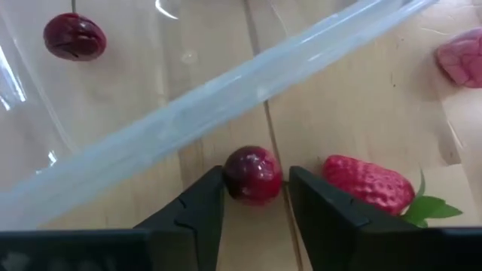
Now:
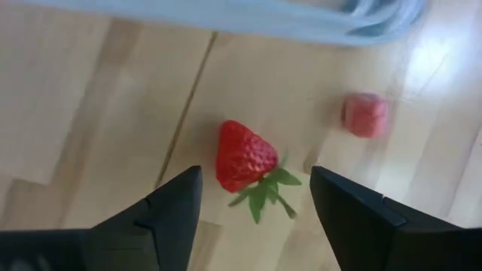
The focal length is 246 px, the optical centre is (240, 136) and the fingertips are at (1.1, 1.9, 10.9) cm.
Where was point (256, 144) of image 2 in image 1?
[377, 174]
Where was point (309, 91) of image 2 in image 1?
[389, 78]
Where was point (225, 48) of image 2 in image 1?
[281, 102]
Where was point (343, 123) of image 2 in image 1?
[454, 84]
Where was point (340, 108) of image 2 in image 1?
[437, 70]
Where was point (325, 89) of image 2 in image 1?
[405, 64]
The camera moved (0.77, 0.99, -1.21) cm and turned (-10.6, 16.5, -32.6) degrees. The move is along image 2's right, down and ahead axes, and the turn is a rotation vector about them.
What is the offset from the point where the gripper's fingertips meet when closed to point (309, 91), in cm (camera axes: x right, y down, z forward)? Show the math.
In image 1: (389, 78)
Lens distortion: small
Corrected for the turn = (389, 78) rotated by (10.6, -16.5, 32.6) degrees = (329, 105)
Disparity in x = 329 − 309 = 20 px
Pixels from centre = 329 − 240 = 89 px
Depth = (focal length × move right − pixels from centre × move ahead) / disparity = (246 × 0.77 − 89 × (-1.21)) / 20 = (189.42 − (-107.69)) / 20 = 297.11 / 20 = 14.9 cm
Right of the camera = (x − centre x) × depth / focal length = (309 − 240) × 14.9 / 246 = 4.2 cm
Down from the camera = (y − centre y) × depth / focal length = (91 − 136) × 14.9 / 246 = -2.7 cm
From the fingertips = (right, down, depth) − fingertips = (4.2, -2.7, 14.9) − (1.1, 1.9, 10.9) = (3.1, -4.6, 4.0) cm
If I closed now, would that point be between the fingertips? no
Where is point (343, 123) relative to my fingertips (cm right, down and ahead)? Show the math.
In image 1: (454, 84)
Lens distortion: small
Corrected for the turn = (454, 84) rotated by (10.6, -16.5, 32.6) degrees = (363, 138)
Disparity in x = 363 − 343 = 20 px
Pixels from centre = 363 − 240 = 123 px
Depth = (focal length × move right − pixels from centre × move ahead) / disparity = (246 × 0.77 − 123 × (-1.21)) / 20 = (189.42 − (-148.83)) / 20 = 338.25 / 20 = 16.9 cm
Right of the camera = (x − centre x) × depth / focal length = (343 − 240) × 16.9 / 246 = 7.1 cm
Down from the camera = (y − centre y) × depth / focal length = (123 − 136) × 16.9 / 246 = -0.9 cm
From the fingertips = (right, down, depth) − fingertips = (7.1, -0.9, 16.9) − (1.1, 1.9, 10.9) = (6.0, -2.8, 6.0) cm
If I closed now, would that point be between the fingertips? no
